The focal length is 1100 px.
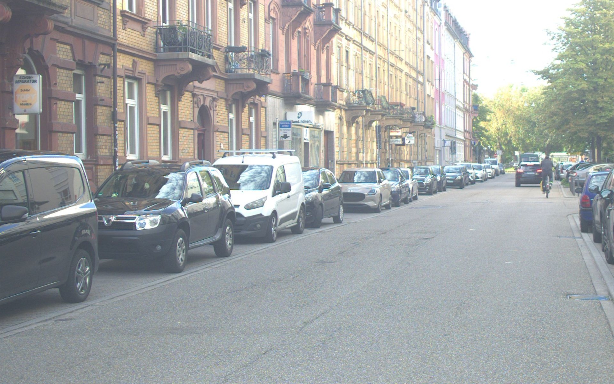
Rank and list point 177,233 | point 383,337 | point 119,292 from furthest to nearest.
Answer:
point 177,233
point 119,292
point 383,337

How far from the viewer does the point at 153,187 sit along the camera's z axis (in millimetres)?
17596

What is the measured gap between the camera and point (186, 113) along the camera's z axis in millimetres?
31014

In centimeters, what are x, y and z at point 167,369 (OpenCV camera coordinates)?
(-109, 142, 866)

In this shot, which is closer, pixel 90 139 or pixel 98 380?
pixel 98 380

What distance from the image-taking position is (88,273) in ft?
43.7

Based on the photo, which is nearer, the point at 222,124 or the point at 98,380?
the point at 98,380

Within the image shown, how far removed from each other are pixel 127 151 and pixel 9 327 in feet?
50.9

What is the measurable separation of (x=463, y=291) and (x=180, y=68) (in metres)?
17.0

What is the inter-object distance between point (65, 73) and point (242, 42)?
1443 centimetres

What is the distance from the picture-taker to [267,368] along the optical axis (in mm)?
8625

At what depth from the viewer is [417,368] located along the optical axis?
28.2 feet

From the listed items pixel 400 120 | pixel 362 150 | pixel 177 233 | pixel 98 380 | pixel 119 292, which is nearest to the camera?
pixel 98 380

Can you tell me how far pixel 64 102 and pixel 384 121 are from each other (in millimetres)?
41890

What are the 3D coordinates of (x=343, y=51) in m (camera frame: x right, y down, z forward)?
(1.90, -6.60, 53.17)

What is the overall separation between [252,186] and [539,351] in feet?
50.4

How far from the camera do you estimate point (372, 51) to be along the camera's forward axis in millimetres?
61729

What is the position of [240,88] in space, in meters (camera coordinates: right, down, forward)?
(-2.09, -3.23, 35.70)

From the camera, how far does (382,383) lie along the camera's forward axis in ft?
26.2

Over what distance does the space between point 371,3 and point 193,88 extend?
3228 cm

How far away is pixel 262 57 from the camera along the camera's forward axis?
3782 cm

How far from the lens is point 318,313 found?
1166 cm

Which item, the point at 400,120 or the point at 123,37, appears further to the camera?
the point at 400,120
